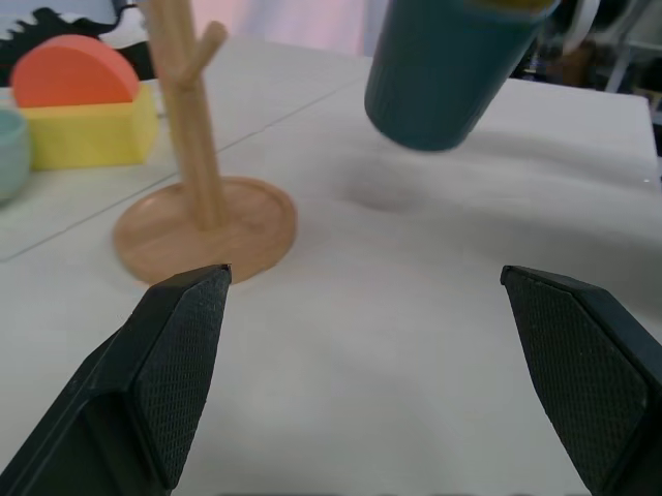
Query: What is the depth value of the spot at (x=389, y=235), in centimetres?
Result: 29.8
Query: What is the depth value of the spot at (x=619, y=375), in centimetres?
Result: 6.1
Query: What is the depth value of the spot at (x=621, y=375), in centimetres?
Result: 6.1
Query: What is the depth value of the spot at (x=495, y=211), in centimetres?
Result: 32.5
Query: What is the depth value of the spot at (x=136, y=460), in centimetres?
Result: 6.2
Query: What is the depth value of the spot at (x=549, y=296), in centimetres?
Result: 8.1
Query: does the spot at (x=434, y=193) sit further than 18 cm away from the lens
Result: Yes.
Query: How much distance lies between the spot at (x=619, y=375) and the spot at (x=495, y=211), point to point, in centimetres?
Result: 28.3
